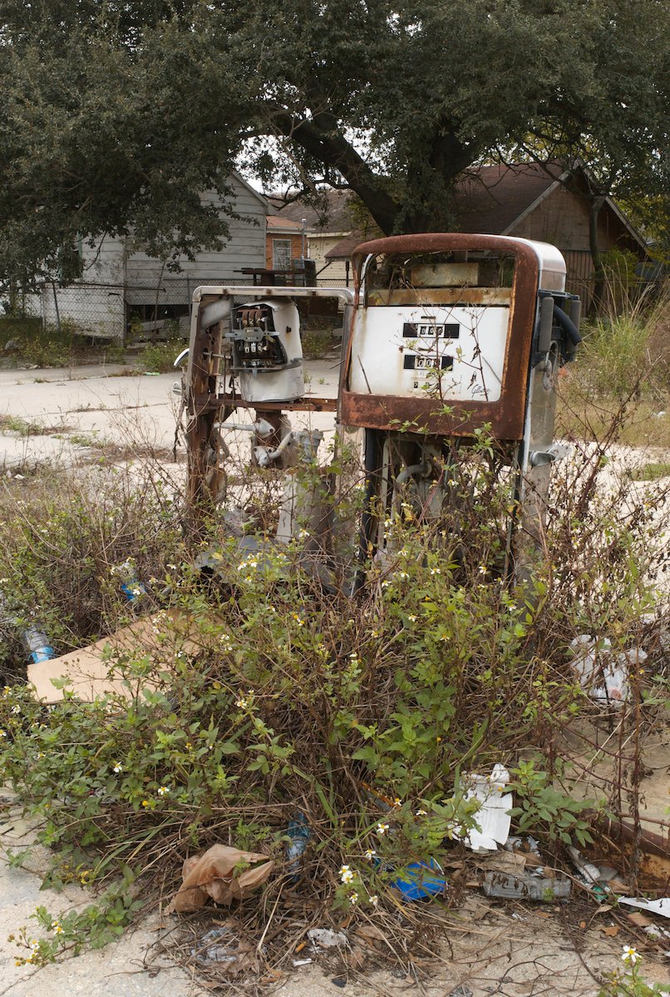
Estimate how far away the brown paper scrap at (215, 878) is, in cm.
266.0
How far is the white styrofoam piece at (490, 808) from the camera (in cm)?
277.5
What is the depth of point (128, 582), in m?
4.00
